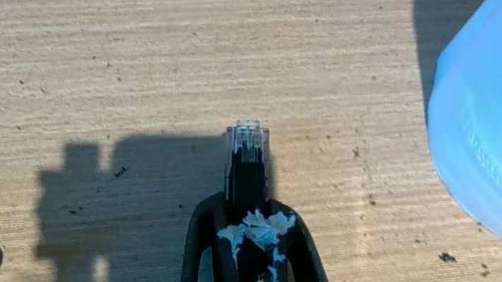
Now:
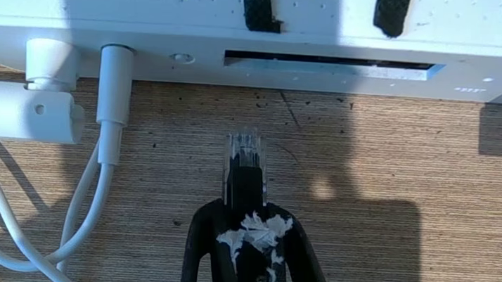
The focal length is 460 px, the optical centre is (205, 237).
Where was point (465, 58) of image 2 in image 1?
out of view
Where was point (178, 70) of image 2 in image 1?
out of view
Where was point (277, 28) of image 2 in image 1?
out of view
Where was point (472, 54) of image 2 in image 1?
out of view
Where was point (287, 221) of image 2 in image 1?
on the gripper
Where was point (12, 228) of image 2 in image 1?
out of view
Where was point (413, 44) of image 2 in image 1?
out of view
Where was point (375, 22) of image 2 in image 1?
out of view
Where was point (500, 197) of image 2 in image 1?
out of view
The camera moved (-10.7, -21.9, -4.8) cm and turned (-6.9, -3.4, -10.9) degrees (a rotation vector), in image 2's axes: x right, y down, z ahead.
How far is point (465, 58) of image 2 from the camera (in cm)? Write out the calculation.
Same point in image 1: out of view, so can't triangulate
Depth by eye ≈ 10.6 cm
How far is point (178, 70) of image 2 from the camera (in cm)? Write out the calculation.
Same point in image 1: out of view, so can't triangulate
Depth by eye ≈ 12.8 cm
